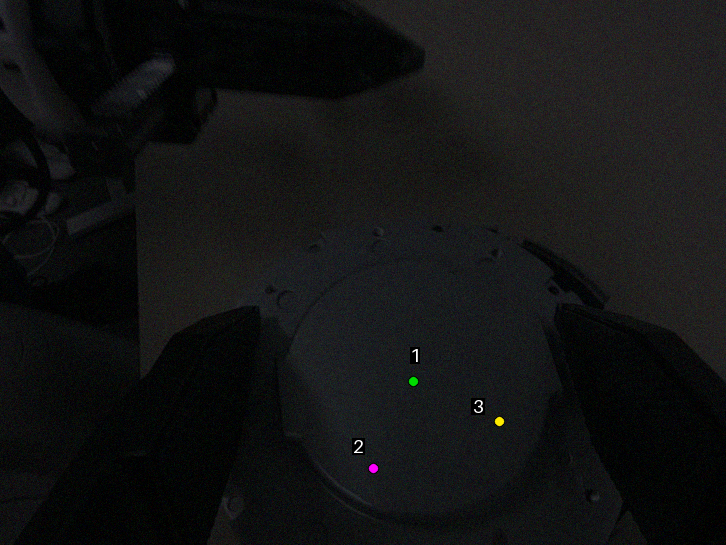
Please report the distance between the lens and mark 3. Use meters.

0.084 metres

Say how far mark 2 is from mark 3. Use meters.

0.025 metres

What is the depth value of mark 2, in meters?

0.080 metres

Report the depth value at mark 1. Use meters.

0.088 metres

